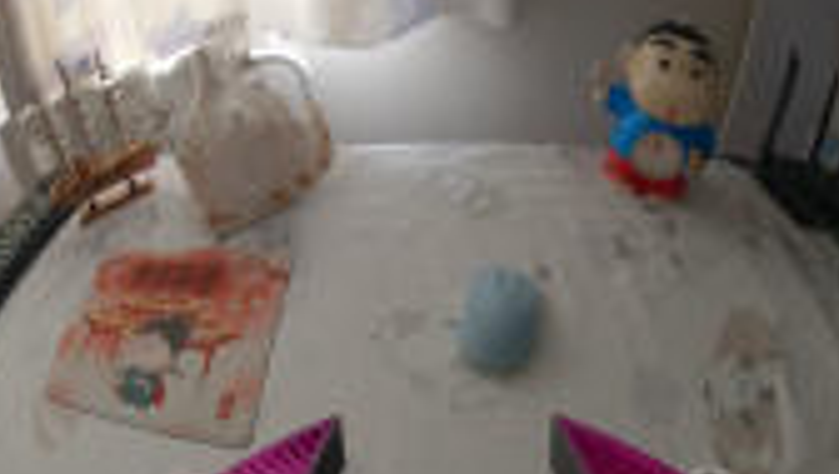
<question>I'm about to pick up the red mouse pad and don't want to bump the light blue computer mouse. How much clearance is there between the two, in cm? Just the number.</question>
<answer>15.8</answer>
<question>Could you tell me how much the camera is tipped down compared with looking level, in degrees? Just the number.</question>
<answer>43</answer>
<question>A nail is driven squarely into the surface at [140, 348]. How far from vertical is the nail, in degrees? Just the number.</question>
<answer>2</answer>
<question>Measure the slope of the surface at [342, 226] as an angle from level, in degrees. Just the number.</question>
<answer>0</answer>
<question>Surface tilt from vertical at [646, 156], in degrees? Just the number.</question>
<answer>0</answer>
